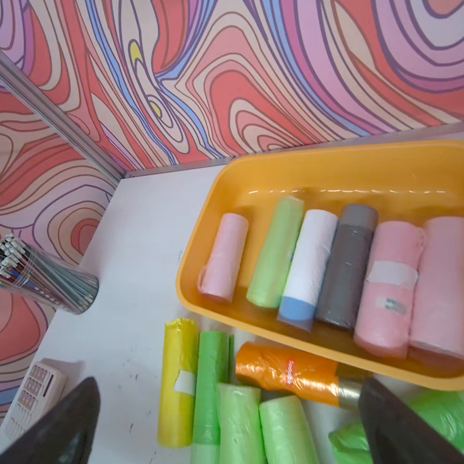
- how much left or right till im lined up with the yellow roll located at column 180, row 340
[A] 6.9 cm right
[B] 6.9 cm left
- [B]
- Based on this wrist cam shot, is the pink roll located at column 399, row 239 left of where the TCP is now?
[A] No
[B] Yes
- [A]
- how far sideways is the bright green roll located at column 242, row 458 from the tool tip
Answer in cm.
- 1.4 cm right
- If the hand keeps moving straight where it points, how far until the fingertips are level with the yellow roll located at column 180, row 340?
[A] 22.1 cm
[B] 40.0 cm
- [A]
- image from the wrist: is it up or down to get on the bright green roll located at column 242, row 458
[A] up
[B] down
- [B]
- Along the approach vector, what's the offset from the TCP to the pink roll located at column 399, row 239?
[A] 76.6 cm
[B] 146.3 cm
[C] 40.1 cm
[D] 21.0 cm
- [D]
